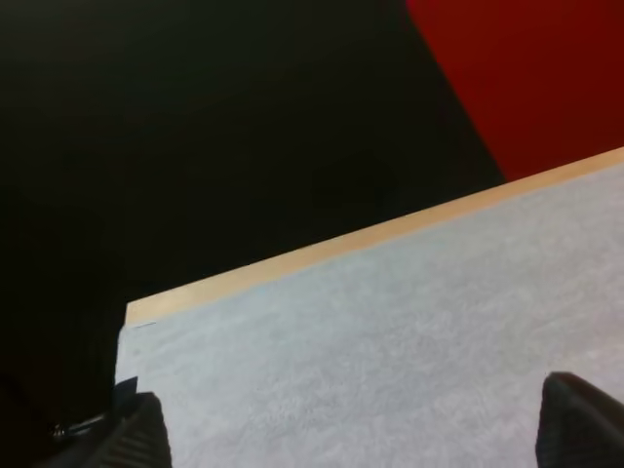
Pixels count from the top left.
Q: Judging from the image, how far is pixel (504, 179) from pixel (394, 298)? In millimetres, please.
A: I'd say 575 mm.
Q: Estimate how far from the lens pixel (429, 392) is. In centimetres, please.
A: Its depth is about 54.4 cm.
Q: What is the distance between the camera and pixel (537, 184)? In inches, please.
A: It's roughly 29.0 in from the lens.
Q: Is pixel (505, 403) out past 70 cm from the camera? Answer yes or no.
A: No
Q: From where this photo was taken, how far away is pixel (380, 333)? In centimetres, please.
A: 61.3 cm, roughly.
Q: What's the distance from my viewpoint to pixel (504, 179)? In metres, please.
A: Its depth is about 1.124 m.
